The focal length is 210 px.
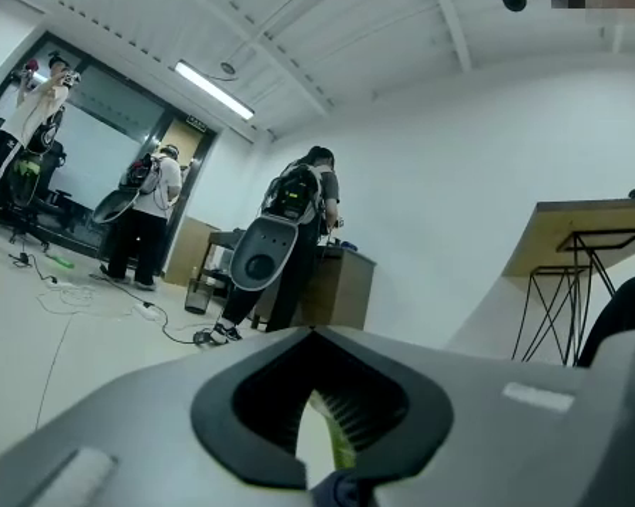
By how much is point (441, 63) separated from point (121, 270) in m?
3.818

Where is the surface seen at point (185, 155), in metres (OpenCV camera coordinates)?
(-2.078, -1.504, 2.785)

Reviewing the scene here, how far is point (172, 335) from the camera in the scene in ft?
3.188

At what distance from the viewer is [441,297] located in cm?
134.9

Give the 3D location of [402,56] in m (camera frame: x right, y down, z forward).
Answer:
(0.956, -2.066, 1.646)

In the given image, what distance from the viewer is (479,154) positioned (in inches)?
52.77

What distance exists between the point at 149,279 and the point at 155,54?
3110 millimetres

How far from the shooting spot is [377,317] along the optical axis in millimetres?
1578

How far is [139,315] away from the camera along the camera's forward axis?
103.3 cm

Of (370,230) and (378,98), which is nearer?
(370,230)

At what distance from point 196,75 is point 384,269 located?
287.1cm

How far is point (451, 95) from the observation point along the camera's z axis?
1.559 metres

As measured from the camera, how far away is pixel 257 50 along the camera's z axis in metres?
1.669

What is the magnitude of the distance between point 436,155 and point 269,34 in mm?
2222

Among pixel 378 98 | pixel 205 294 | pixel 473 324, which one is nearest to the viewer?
pixel 473 324

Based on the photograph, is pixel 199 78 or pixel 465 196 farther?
pixel 199 78

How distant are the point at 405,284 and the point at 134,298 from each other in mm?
1981

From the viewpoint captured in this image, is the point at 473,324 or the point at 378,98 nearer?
the point at 473,324

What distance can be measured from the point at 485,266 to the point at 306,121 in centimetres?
301.3

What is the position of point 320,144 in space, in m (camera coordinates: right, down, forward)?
(0.048, -1.398, 2.519)

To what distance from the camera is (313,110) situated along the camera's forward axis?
267.7 centimetres

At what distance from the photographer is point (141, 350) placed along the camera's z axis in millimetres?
698

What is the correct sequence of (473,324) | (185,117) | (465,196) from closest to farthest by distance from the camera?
(473,324), (465,196), (185,117)
